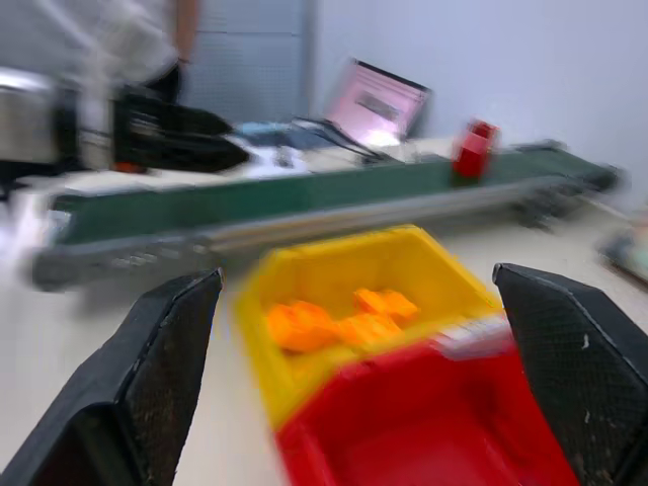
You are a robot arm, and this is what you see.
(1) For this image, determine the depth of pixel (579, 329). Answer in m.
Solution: 0.070
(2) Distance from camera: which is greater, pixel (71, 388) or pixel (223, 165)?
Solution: pixel (223, 165)
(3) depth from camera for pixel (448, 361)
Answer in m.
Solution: 0.249
